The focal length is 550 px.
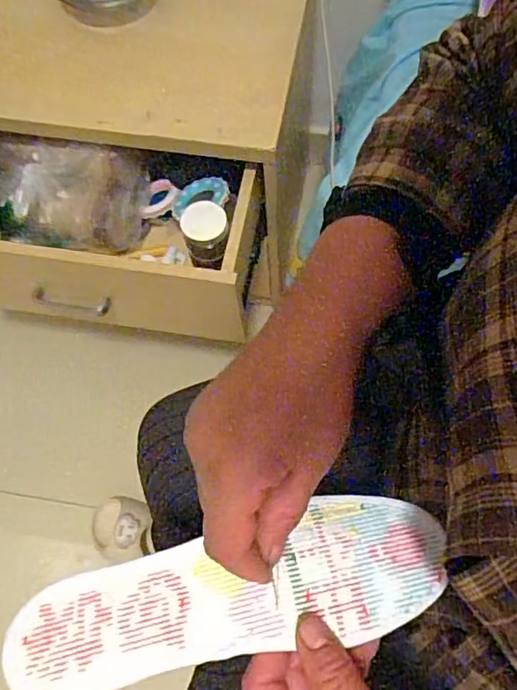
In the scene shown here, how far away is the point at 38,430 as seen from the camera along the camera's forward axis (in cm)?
107.4

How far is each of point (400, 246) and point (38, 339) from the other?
3.072 ft

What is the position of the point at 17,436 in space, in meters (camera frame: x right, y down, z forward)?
(-0.449, 0.169, 1.066)

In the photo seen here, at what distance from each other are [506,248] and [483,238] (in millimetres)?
12

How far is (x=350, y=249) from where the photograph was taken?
281mm

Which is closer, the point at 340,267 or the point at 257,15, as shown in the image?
the point at 340,267

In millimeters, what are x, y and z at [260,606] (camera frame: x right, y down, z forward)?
(2, 121, 259)

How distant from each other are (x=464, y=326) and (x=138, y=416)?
36.41 inches

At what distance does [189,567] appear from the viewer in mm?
270

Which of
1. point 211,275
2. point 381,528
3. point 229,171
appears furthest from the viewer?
point 229,171

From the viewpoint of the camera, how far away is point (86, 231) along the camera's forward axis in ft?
2.409

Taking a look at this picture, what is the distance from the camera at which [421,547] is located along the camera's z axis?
28.4cm

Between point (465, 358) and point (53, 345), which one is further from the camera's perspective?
point (53, 345)

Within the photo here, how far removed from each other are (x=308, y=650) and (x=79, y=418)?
3.041ft

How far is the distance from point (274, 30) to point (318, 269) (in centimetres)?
73.4

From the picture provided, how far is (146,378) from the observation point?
110.6 cm

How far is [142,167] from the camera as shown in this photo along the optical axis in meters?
0.785

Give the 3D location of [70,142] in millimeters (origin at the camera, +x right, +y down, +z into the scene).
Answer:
(-244, -267, 731)

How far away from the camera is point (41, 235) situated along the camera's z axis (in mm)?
765

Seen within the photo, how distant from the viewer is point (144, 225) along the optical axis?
0.828 metres

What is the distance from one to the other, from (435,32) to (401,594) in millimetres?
687

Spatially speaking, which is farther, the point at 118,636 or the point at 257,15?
the point at 257,15

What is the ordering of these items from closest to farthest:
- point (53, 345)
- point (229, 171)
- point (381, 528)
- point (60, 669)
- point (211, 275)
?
point (60, 669), point (381, 528), point (211, 275), point (229, 171), point (53, 345)
